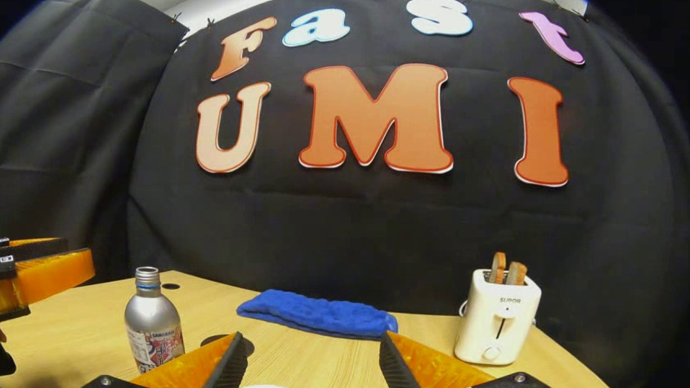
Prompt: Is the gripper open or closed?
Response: The gripper is open, with a gap between its fingers.

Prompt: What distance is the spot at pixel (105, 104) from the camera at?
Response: About 72.2 cm

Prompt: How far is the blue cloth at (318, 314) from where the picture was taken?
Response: About 50.4 cm

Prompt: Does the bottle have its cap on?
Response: No, the bottle is standing with its cap off.

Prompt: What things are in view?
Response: Metal bottle, blue cloth, white toaster with bread, wooden table, black backdrop with letters, gripper fingers.

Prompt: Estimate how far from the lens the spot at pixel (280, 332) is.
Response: About 43.9 cm

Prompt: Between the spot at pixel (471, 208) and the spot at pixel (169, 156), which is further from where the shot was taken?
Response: The spot at pixel (169, 156)

